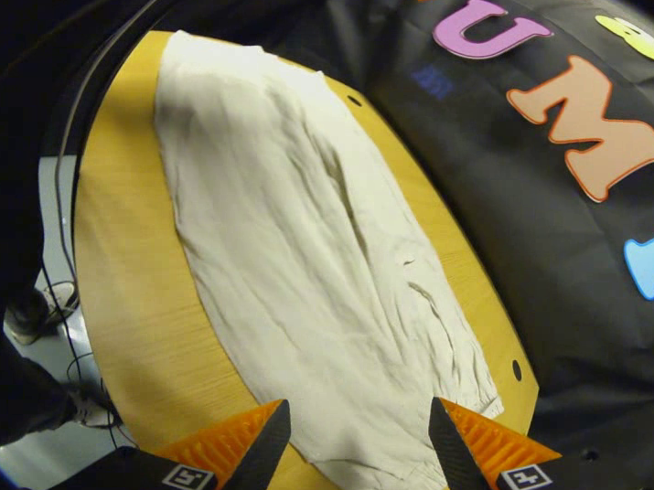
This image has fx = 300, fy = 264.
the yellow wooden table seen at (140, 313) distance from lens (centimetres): 14.4
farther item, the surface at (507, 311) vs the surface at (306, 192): surface at (507, 311)
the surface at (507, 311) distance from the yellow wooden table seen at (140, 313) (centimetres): 76.7
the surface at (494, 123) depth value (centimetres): 64.3
